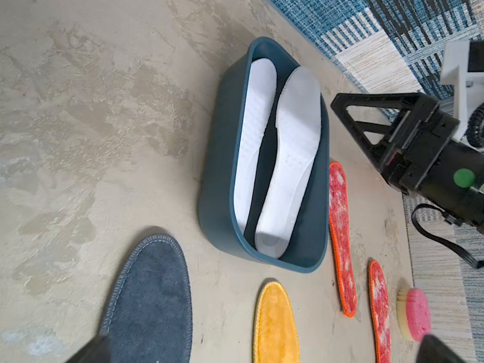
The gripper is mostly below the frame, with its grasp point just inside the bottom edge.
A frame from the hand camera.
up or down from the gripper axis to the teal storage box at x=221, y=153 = down
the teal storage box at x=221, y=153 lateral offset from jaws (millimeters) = 45 left
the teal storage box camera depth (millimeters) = 310
